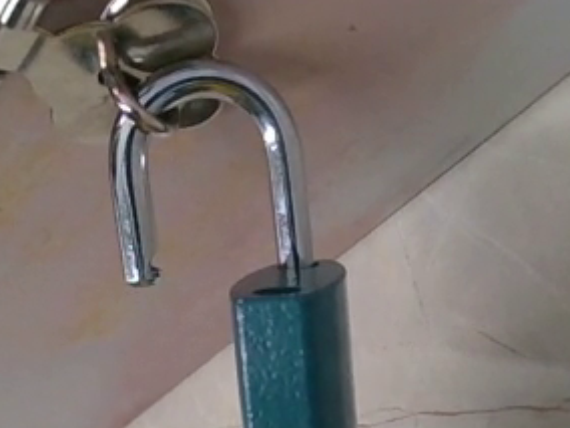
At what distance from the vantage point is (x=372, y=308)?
0.129 m

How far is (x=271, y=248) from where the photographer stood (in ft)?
0.428

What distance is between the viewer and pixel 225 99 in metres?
0.085

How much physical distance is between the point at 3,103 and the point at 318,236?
0.186ft

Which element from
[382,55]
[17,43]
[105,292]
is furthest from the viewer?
[105,292]

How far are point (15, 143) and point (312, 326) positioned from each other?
0.044 metres

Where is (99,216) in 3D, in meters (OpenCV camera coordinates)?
(-0.026, 0.000, 0.112)

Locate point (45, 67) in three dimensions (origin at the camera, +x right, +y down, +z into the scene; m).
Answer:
(-0.024, -0.015, 0.082)

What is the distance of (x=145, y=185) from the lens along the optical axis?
3.43 inches

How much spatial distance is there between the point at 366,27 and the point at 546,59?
1.09 inches

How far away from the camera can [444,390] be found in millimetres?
114

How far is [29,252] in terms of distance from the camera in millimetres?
115

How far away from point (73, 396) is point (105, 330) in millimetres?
27

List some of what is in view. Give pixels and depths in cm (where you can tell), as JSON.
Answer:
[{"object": "small ring", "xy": [131, 97]}, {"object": "padlock", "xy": [294, 406], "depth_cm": 7.7}]

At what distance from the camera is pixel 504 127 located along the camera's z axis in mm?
117

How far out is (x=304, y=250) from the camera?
0.083 meters

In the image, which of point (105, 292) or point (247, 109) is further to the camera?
point (105, 292)

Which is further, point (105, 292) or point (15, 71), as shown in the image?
point (105, 292)
